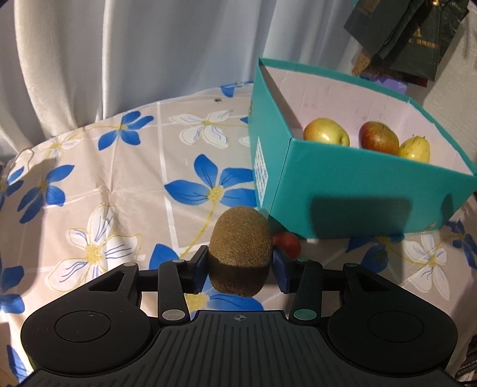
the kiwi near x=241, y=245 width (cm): 3.7
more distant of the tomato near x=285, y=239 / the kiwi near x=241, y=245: tomato
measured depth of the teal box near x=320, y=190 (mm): 153
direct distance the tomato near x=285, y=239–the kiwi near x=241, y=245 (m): 0.069
